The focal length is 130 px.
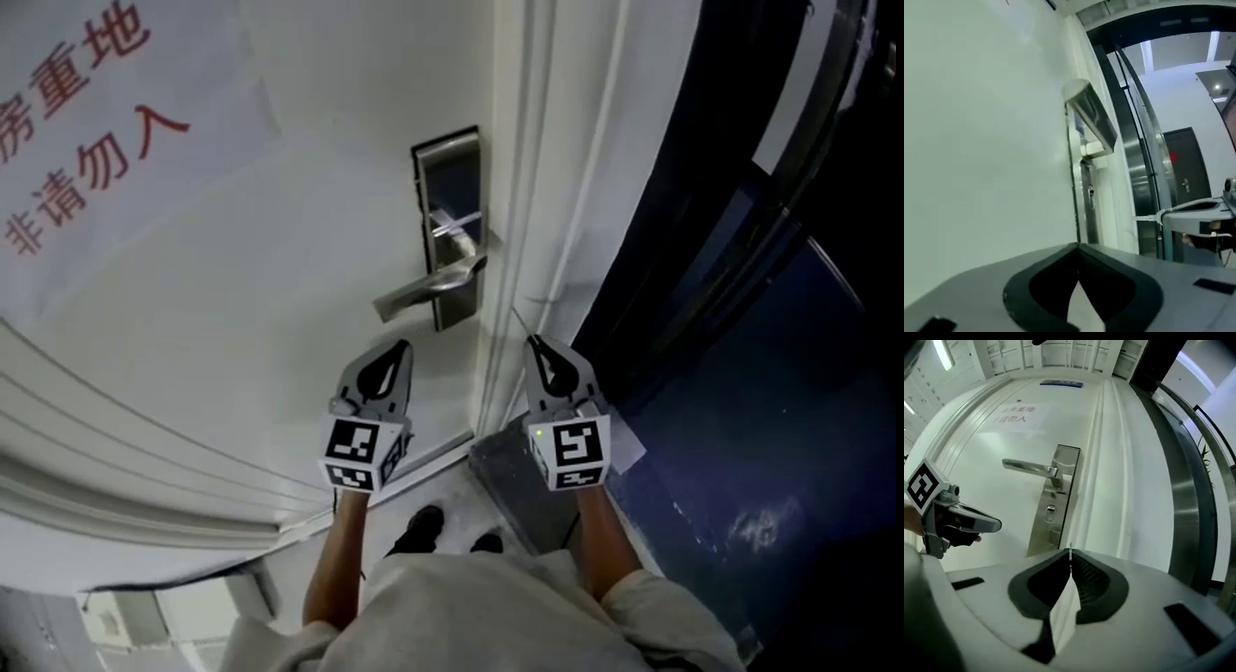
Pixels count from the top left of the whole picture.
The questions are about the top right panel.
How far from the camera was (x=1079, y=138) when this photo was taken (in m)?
0.202

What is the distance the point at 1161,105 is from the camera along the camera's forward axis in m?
2.799

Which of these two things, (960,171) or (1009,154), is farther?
(1009,154)

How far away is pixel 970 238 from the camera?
2.51 inches

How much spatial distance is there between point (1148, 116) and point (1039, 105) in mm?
581

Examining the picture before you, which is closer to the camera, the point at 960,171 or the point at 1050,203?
the point at 960,171

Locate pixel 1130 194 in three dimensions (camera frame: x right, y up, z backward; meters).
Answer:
(0.149, -0.070, -0.295)

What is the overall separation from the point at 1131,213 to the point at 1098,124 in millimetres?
236

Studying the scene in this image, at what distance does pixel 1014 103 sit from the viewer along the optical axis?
12.5 centimetres

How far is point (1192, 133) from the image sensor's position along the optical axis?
2.316 meters

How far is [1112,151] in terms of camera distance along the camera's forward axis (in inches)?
7.73

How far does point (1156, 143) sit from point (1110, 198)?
1.430 feet

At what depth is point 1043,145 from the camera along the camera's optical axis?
0.151m

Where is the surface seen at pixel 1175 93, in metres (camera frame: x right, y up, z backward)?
(2.747, 1.970, -2.635)

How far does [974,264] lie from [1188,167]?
3.461 m

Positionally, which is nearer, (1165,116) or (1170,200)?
(1170,200)

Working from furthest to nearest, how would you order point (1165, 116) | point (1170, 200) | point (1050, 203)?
point (1165, 116) > point (1170, 200) > point (1050, 203)

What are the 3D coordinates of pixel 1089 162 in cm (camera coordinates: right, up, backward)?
(3.3, 0.7, -21.9)

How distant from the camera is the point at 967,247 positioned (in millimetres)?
60

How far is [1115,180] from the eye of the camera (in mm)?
258

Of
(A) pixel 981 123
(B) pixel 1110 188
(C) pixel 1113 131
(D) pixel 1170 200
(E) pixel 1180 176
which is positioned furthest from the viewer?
(E) pixel 1180 176

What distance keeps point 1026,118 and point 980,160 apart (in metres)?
0.072

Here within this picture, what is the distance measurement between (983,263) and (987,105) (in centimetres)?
12.1
